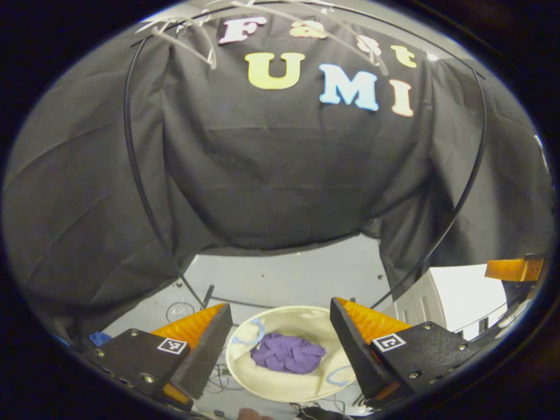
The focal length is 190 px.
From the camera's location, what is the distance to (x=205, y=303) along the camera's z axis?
0.806 m

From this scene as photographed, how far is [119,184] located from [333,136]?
104.8 centimetres

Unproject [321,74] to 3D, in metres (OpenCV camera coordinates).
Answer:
(0.206, -0.741, 0.656)

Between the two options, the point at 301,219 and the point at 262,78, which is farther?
the point at 301,219

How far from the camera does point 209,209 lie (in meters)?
0.988

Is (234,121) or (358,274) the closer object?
(234,121)

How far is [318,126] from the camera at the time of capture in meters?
0.782

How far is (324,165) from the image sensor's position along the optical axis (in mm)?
884

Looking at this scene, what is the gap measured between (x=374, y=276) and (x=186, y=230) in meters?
1.187

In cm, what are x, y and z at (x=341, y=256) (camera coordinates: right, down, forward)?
(39.3, 33.2, 110.4)

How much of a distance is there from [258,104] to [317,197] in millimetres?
621

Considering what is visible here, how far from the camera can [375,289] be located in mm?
877

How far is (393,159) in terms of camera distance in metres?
0.845

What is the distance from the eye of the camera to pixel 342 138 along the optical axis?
809 mm

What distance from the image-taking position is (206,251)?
44.35 inches

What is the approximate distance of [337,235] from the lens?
1171 millimetres

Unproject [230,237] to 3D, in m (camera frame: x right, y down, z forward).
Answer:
(-0.303, 0.187, 1.093)

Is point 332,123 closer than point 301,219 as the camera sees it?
Yes

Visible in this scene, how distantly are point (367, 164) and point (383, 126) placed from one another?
0.825 feet

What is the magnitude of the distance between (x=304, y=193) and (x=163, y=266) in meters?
0.929

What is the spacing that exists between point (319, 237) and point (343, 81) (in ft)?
3.423
